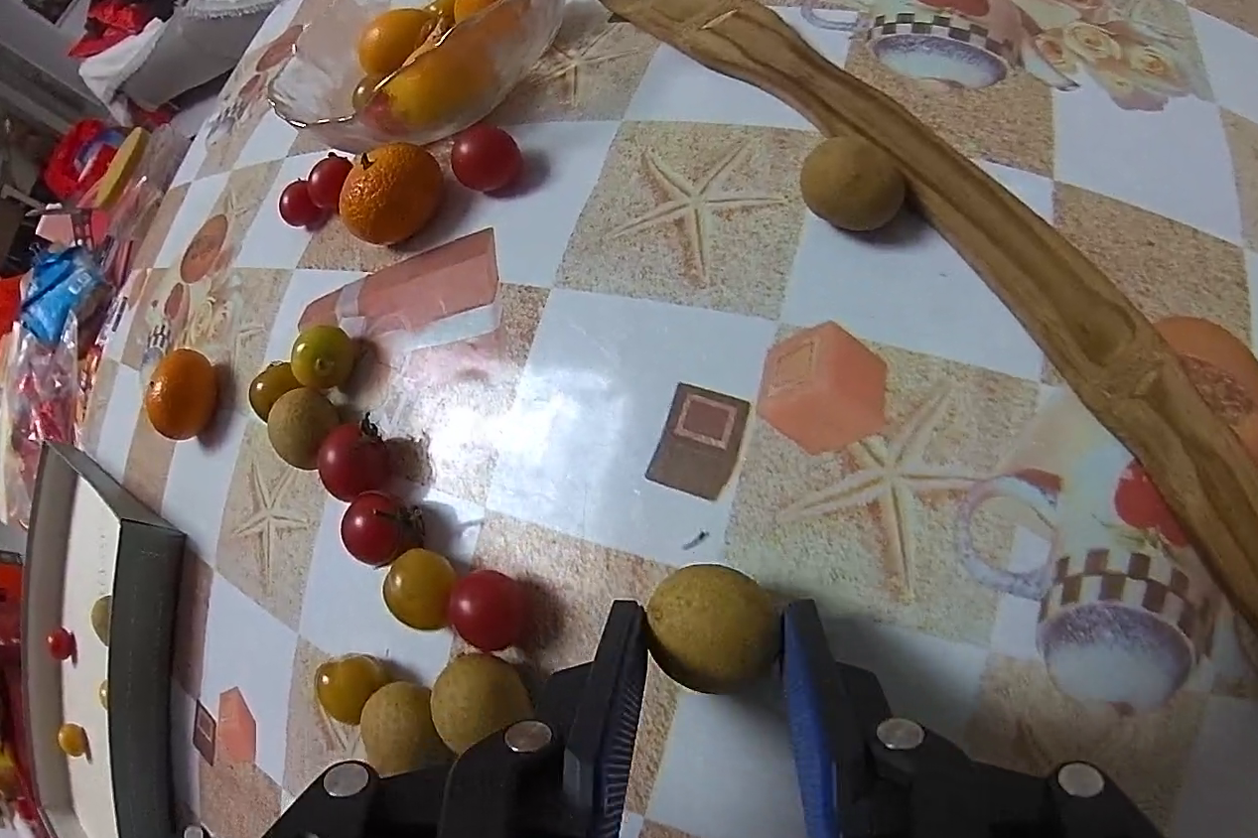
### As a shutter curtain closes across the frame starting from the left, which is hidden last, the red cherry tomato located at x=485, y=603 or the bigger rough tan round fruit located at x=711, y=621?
the bigger rough tan round fruit

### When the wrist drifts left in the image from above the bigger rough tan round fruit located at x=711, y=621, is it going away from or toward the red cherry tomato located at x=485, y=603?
toward

